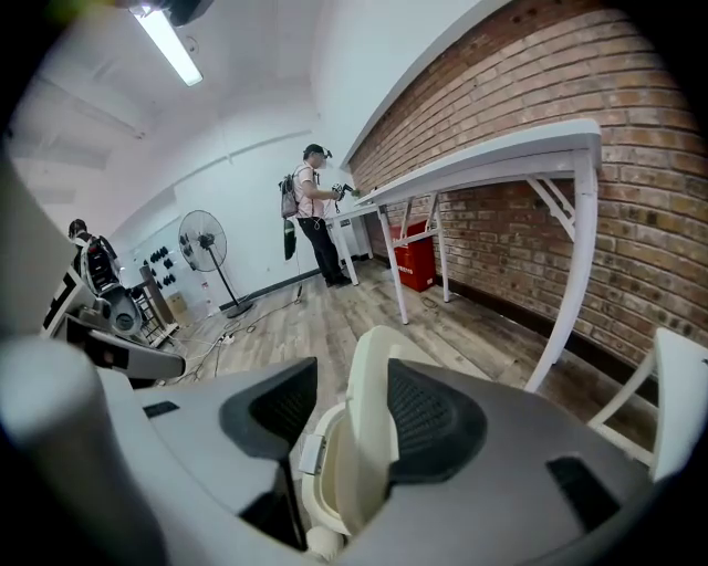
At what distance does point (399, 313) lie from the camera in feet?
3.58

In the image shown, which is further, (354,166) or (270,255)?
(270,255)

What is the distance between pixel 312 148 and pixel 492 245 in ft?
5.64

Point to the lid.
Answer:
[371,409]

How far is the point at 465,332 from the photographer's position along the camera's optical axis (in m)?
0.76

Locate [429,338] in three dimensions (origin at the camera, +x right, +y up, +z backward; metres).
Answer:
(0.385, -0.318, -0.812)

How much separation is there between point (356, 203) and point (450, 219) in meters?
0.63

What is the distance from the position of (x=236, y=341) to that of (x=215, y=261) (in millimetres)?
1127

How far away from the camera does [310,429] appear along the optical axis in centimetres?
52.2

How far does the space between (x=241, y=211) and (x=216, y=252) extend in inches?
25.92

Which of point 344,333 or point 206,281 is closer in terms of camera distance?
point 344,333

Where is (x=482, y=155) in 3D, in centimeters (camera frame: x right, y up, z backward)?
(18.4, 18.2, -17.4)

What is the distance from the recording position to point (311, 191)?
4.427 ft

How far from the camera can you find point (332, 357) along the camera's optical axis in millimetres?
890

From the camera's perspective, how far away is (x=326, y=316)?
4.333 feet

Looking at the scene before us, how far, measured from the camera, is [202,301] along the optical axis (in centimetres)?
207.7

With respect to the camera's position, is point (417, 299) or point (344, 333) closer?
point (344, 333)

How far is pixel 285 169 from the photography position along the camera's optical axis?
6.398 feet
